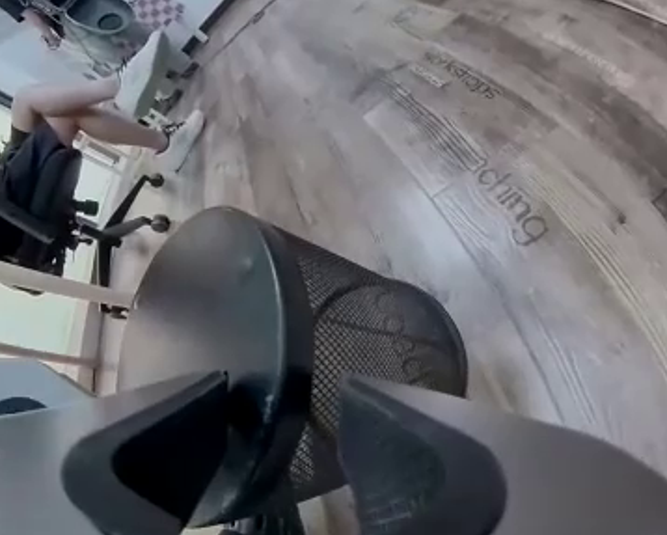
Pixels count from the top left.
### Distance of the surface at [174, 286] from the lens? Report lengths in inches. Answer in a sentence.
The estimated depth of the surface at [174, 286] from the camera is 6 in.

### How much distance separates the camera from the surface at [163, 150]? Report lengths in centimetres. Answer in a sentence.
The surface at [163, 150] lies at roughly 95 cm from the camera.

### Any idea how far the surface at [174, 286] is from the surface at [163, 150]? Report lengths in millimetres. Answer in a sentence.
The surface at [174, 286] and the surface at [163, 150] are 1114 mm apart.

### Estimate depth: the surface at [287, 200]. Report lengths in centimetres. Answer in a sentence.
The estimated depth of the surface at [287, 200] from the camera is 54 cm.

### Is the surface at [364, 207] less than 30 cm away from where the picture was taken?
no

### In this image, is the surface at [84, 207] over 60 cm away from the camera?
yes

